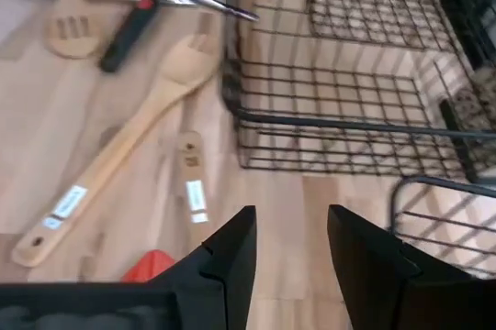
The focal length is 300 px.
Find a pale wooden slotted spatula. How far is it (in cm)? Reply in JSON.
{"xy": [187, 67], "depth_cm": 34.5}
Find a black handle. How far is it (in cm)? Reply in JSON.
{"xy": [137, 21], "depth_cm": 34.8}
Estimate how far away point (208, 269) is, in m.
0.06
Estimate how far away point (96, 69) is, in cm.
33.3
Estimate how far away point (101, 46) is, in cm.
34.9
